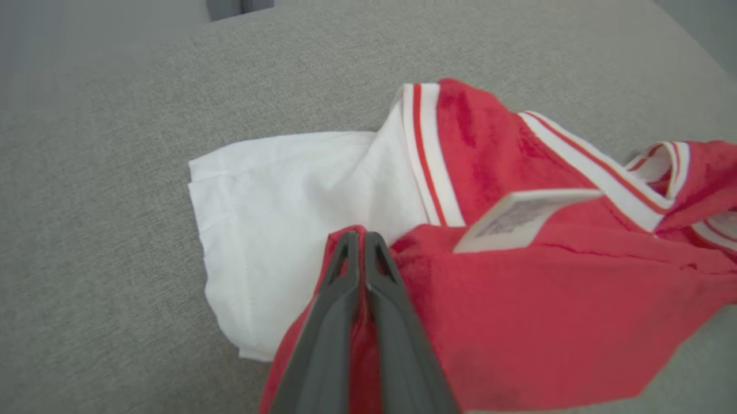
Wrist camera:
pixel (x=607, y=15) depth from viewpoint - 0.33 m
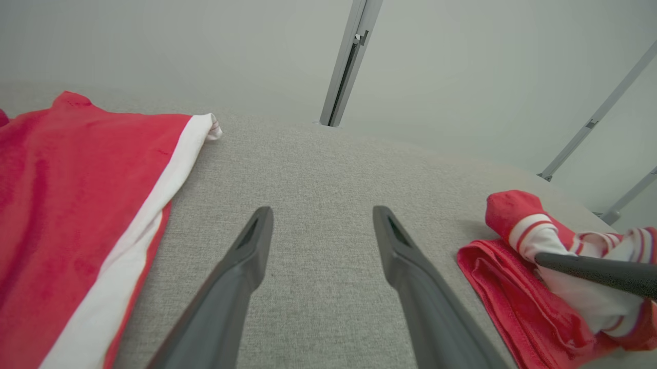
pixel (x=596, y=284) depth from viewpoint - 0.17 m
